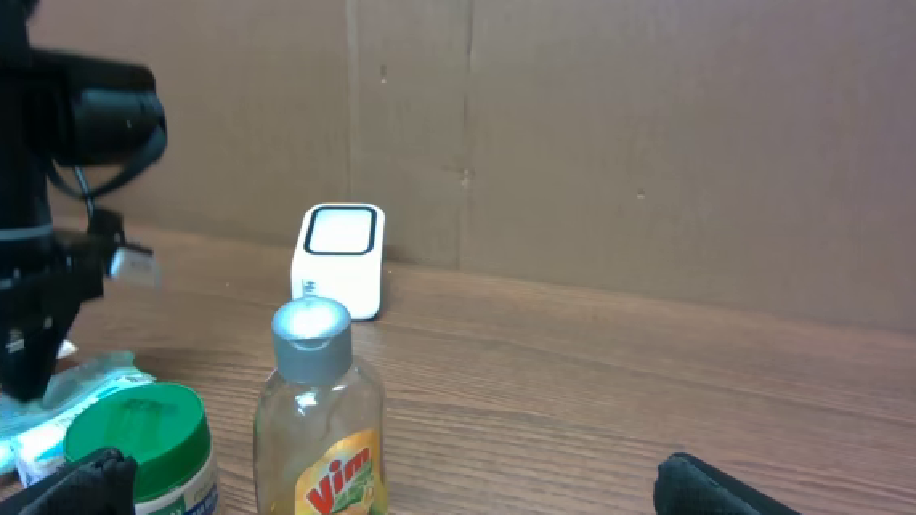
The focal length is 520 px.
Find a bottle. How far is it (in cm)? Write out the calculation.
Position in the image: (321, 482)
Edges: (256, 440), (381, 435)
Size in pixels = sqrt((381 - 256)^2 + (440 - 435)^2) = 125 px
True size ≈ 5.2 cm
Depth = focal length * true size / size in pixels = 520 * 5.2 / 125 = 21.6 cm
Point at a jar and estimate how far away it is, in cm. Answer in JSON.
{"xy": [146, 422], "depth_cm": 26.2}
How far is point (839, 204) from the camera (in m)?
0.49
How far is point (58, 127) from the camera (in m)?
0.29
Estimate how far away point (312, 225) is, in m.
0.56
